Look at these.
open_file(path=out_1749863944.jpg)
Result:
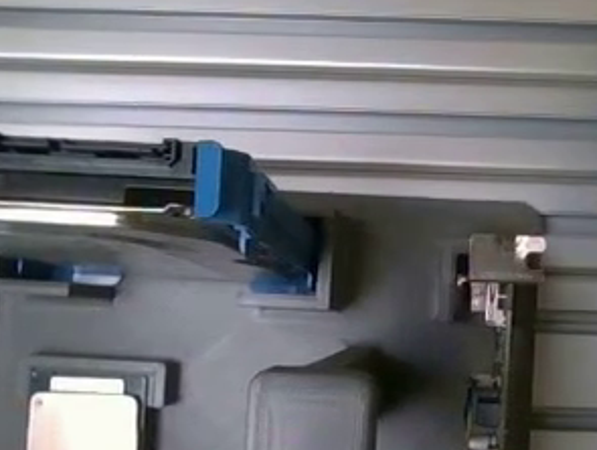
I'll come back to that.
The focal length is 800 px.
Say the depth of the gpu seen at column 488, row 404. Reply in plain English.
I'd estimate 24.4 centimetres.

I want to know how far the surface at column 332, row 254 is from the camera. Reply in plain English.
Around 28.6 centimetres.

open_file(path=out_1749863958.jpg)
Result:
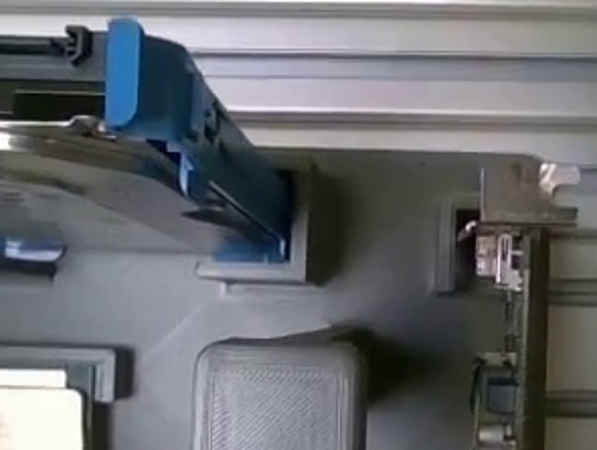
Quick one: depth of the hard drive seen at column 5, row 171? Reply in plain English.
Its depth is about 15.8 centimetres.

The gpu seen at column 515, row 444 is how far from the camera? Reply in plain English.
About 18.9 centimetres from the camera.

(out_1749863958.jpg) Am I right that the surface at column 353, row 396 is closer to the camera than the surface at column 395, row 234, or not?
yes

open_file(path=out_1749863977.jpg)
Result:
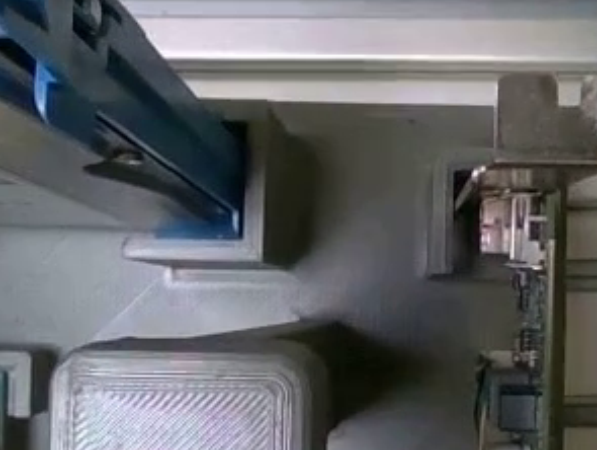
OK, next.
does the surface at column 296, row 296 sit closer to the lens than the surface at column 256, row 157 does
no

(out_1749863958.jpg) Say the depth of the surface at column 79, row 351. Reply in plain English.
Roughly 27.5 centimetres from the viewpoint.

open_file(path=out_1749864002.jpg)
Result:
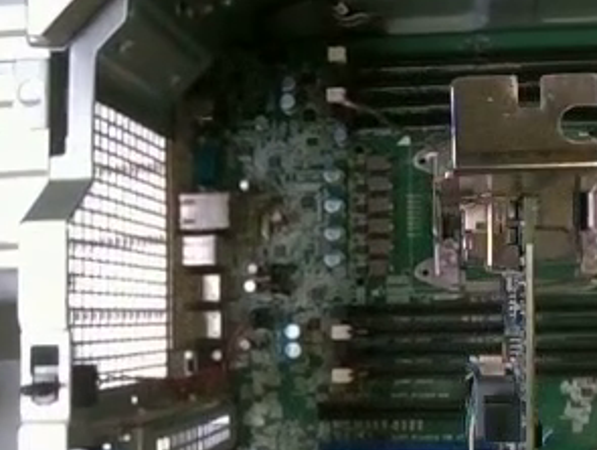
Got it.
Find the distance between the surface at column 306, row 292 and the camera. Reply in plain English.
About 40.1 centimetres from the camera.

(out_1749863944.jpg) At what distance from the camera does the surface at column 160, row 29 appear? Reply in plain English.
Roughly 35.4 centimetres from the viewpoint.

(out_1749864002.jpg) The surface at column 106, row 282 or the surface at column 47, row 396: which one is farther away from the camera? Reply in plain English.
The surface at column 106, row 282 is deeper.

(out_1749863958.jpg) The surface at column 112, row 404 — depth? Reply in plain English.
It's 28.0 centimetres away.

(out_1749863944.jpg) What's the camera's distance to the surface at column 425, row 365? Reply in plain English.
It's 31.3 centimetres away.

